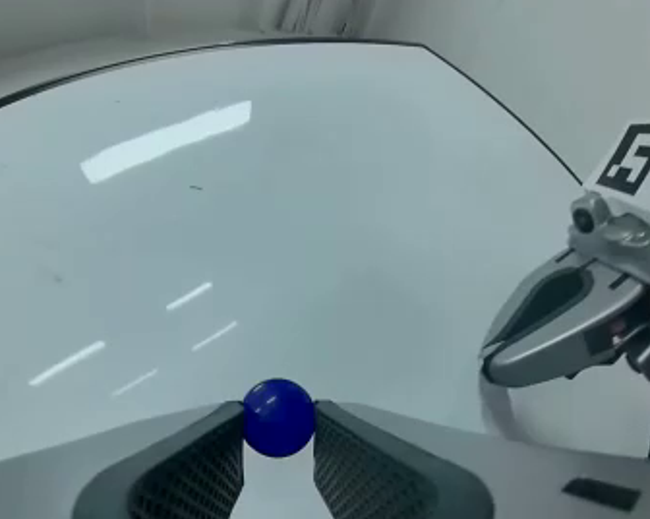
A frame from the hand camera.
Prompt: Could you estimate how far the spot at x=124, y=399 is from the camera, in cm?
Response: I'd say 13cm.

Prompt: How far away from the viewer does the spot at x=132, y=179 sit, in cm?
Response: Approximately 21cm.

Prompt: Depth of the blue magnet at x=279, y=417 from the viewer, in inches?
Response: Close to 4in.

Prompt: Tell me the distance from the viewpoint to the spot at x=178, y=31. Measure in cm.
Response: 142cm, roughly.

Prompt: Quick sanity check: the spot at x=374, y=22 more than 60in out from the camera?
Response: yep

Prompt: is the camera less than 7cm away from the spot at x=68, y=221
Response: nope

